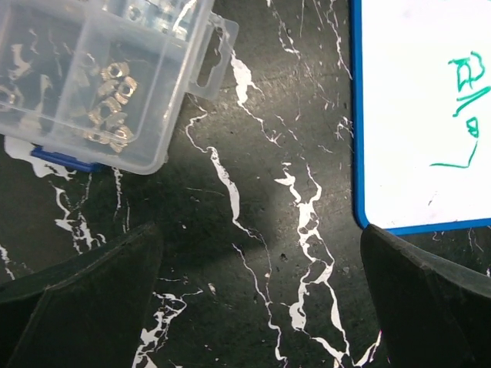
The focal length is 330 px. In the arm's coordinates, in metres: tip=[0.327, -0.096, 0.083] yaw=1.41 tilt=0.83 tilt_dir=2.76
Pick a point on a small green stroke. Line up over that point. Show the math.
Small green stroke: pixel (435, 165)
Where the gripper would land: (238, 208)
Gap right in the image ≈ 0.144 m
Gap up in the image ≈ 0.027 m
Image right, in the arm's axes = (cos(yaw), sin(yaw)) = (cos(1.41), sin(1.41)) = (0.160, 0.987)
Image up, in the arm's axes = (-sin(yaw), cos(yaw)) = (-0.987, 0.160)
Move = gap right × image right + gap up × image up = 0.144 × (0.160, 0.987) + 0.027 × (-0.987, 0.160) = (-0.004, 0.146) m
Goal = tip + move = (0.327, -0.096) + (-0.004, 0.146) = (0.323, 0.050) m
Length of the move = √((-0.004)² + 0.146²) = 0.146 m
Already lined up (within 0.02 m)? 0.146 ≥ 0.02, so no
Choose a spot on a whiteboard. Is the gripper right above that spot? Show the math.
Whiteboard: pixel (474, 68)
Where the gripper would land: (238, 208)
Gap right in the image ≈ 0.174 m
Gap up in the image ≈ 0.097 m
Image right, in the arm's axes = (cos(yaw), sin(yaw)) = (cos(1.41), sin(1.41)) = (0.160, 0.987)
Image up, in the arm's axes = (-sin(yaw), cos(yaw)) = (-0.987, 0.160)
Move = gap right × image right + gap up × image up = 0.174 × (0.160, 0.987) + 0.097 × (-0.987, 0.160) = (-0.068, 0.187) m
Goal = tip + move = (0.327, -0.096) + (-0.068, 0.187) = (0.259, 0.091) m
Length of the move = √((-0.068)² + 0.187²) = 0.199 m
Lined up (within 0.02 m)? 0.199 ≥ 0.02, so no
